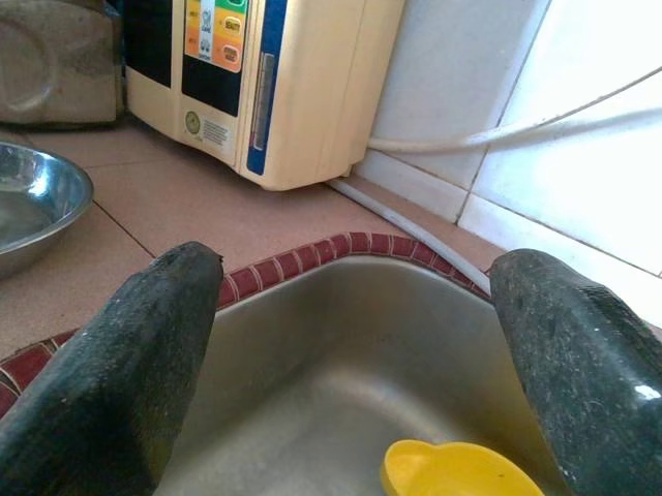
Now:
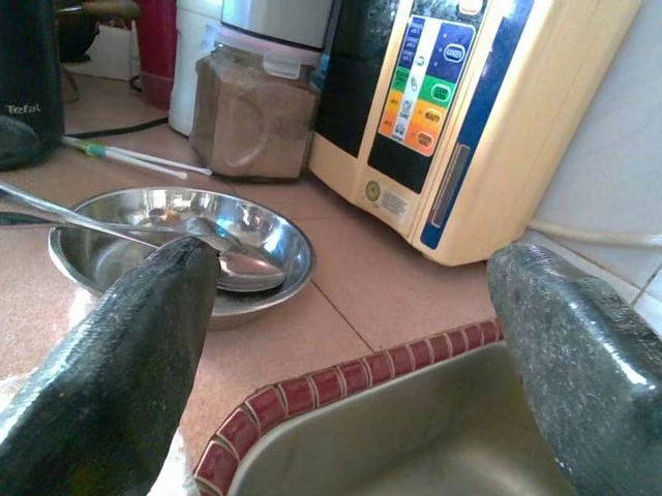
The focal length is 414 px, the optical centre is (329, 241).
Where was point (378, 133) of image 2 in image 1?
[185, 55]
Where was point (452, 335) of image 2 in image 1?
[282, 259]
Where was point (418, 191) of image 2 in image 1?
[235, 114]
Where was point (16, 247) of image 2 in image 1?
out of view
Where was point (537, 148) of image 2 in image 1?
[350, 55]
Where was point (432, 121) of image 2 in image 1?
[233, 31]
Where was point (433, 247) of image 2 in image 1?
[260, 173]
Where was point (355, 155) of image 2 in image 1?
[168, 84]
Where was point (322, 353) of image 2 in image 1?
hidden
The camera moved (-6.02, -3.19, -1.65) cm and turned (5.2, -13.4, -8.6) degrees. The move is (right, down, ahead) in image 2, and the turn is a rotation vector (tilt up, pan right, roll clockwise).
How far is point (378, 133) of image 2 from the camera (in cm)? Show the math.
Match in image 1: (185, 55)
Lens distortion: small
Without the rotation = (185, 55) rotated by (-5.2, 13.4, 8.6) degrees = (314, 95)
Shift in x = 314 - 378 = -64 px
Pixels from centre = 314 - 329 = -15 px
Depth = (focal length × move right - pixels from centre × move ahead) / shift = (414 × (-6.02) - (-15) × (-1.65)) / (-64) = (-2492.28 - 24.75) / (-64) = -2517.03 / (-64) = 39.3 cm
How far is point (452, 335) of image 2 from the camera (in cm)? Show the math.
Match in image 1: (282, 259)
Lens distortion: small
Without the rotation = (282, 259) rotated by (-5.2, 13.4, 8.6) degrees = (374, 297)
Shift in x = 374 - 452 = -78 px
Pixels from centre = 374 - 329 = 45 px
Depth = (focal length × move right - pixels from centre × move ahead) / shift = (414 × (-6.02) - 45 × (-1.65)) / (-78) = (-2492.28 - (-74.25)) / (-78) = -2418.03 / (-78) = 31.0 cm
